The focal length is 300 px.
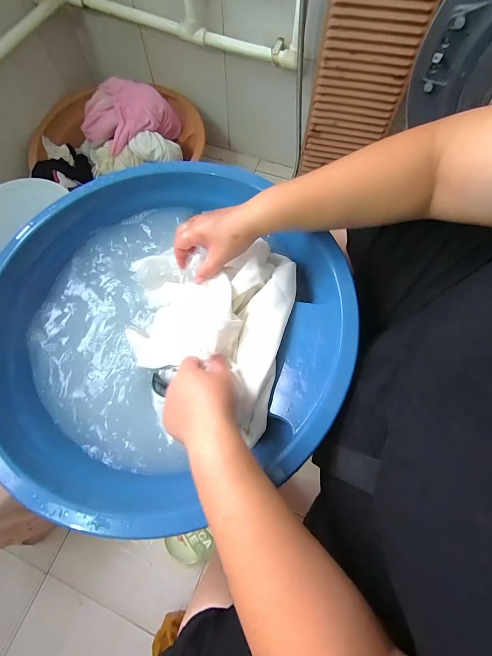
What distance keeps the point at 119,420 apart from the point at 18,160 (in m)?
0.994

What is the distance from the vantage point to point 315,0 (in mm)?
646

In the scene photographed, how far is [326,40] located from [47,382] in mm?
820

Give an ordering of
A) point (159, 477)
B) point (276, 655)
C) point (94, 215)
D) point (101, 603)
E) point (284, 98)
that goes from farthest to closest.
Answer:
point (284, 98) → point (101, 603) → point (94, 215) → point (159, 477) → point (276, 655)

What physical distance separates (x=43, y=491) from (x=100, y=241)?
360 millimetres

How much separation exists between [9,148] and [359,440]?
1.208 m

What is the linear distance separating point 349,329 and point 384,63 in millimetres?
626

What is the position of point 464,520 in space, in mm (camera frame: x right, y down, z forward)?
(147, 130, 202)

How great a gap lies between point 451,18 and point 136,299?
629mm

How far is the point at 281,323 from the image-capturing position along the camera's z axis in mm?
385

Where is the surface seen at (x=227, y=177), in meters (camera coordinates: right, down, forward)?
(-0.029, -0.232, 0.462)

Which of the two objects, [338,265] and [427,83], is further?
[427,83]

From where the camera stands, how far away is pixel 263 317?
1.266 ft

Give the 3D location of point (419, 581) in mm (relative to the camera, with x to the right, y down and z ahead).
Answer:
(116, 170, 201)

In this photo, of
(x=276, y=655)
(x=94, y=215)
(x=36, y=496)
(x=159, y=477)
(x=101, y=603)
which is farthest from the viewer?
(x=101, y=603)

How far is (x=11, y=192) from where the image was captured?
2.107 ft

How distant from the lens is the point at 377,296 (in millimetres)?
450

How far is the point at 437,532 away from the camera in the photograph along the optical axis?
210 millimetres

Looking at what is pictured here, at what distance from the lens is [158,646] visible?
537 mm

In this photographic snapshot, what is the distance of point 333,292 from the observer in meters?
0.382

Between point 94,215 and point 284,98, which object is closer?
point 94,215

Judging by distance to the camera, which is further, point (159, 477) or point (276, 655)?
point (159, 477)

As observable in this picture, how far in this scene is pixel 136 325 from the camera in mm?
445
